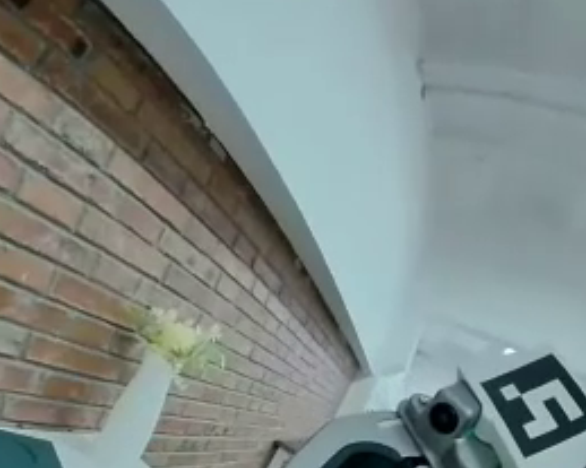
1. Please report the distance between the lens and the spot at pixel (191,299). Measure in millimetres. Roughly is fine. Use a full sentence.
The spot at pixel (191,299) has a depth from the camera of 781 millimetres.
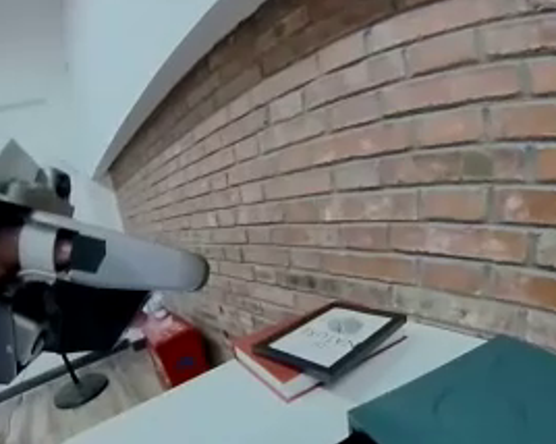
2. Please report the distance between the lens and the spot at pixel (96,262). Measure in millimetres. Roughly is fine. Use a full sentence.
The spot at pixel (96,262) has a depth from the camera of 156 millimetres.
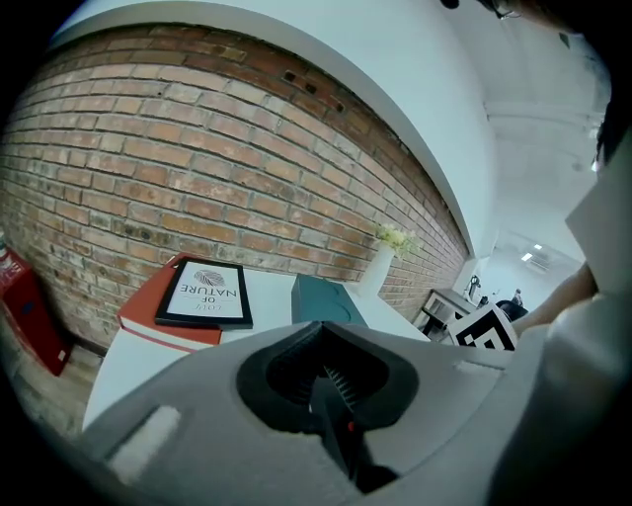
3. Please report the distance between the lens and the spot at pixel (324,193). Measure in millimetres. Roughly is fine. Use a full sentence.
The spot at pixel (324,193) has a depth from the camera of 491 millimetres.
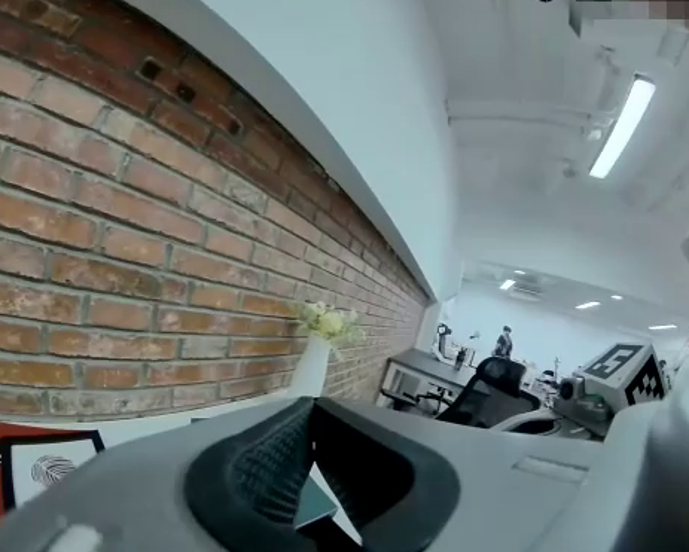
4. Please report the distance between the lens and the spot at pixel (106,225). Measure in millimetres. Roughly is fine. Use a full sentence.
The spot at pixel (106,225) has a depth from the camera of 223 millimetres.
